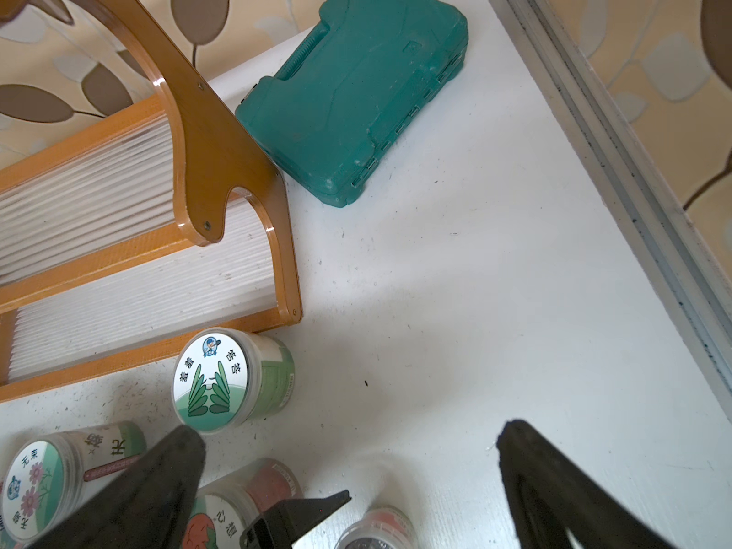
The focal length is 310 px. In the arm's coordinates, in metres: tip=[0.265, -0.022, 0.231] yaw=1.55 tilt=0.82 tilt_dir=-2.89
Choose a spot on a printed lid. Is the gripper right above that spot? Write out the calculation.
Printed lid: pixel (210, 382)
Spot straight below the gripper: (408, 398)
Gap right in the image ~ -0.162 m
Gap up in the image ~ 0.013 m
Image right, in the arm's axes = (cos(yaw), sin(yaw)) = (cos(1.55), sin(1.55)) = (0.021, 1.000)
Image up, in the arm's axes = (-sin(yaw), cos(yaw)) = (-1.000, 0.021)
Move = gap right * image right + gap up * image up = -0.162 * (0.021, 1.000) + 0.013 * (-1.000, 0.021) = (-0.016, -0.162) m
Goal = tip + move = (0.265, -0.022) + (-0.016, -0.162) = (0.249, -0.184) m
Length of the move = sqrt((-0.016)**2 + (-0.162)**2) = 0.163 m
Lined up (within 0.02 m)? 0.163 >= 0.02, so no
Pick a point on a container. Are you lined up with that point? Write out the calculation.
Container: pixel (234, 368)
Spot straight below the gripper: (408, 398)
Gap right in the image ~ -0.140 m
Gap up in the image ~ 0.023 m
Image right, in the arm's axes = (cos(yaw), sin(yaw)) = (cos(1.55), sin(1.55)) = (0.021, 1.000)
Image up, in the arm's axes = (-sin(yaw), cos(yaw)) = (-1.000, 0.021)
Move = gap right * image right + gap up * image up = -0.140 * (0.021, 1.000) + 0.023 * (-1.000, 0.021) = (-0.026, -0.140) m
Goal = tip + move = (0.265, -0.022) + (-0.026, -0.140) = (0.239, -0.162) m
Length of the move = sqrt((-0.026)**2 + (-0.140)**2) = 0.142 m
Lined up (within 0.02 m)? 0.142 >= 0.02, so no
